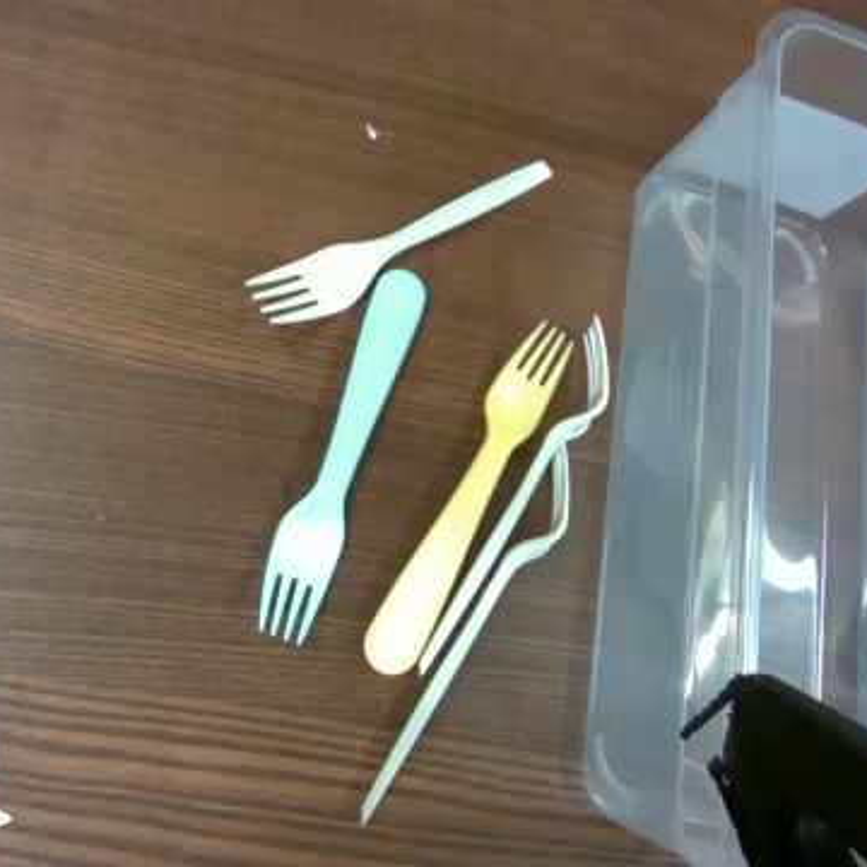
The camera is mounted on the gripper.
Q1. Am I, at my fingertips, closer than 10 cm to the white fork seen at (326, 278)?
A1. No.

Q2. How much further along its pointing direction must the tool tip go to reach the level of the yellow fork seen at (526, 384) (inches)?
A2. 9.4 in forward.

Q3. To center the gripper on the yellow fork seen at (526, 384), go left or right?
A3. I'd say right.

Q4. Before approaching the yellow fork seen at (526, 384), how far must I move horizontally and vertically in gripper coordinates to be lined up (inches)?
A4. Shift 2.9 in right and 2.2 in down.

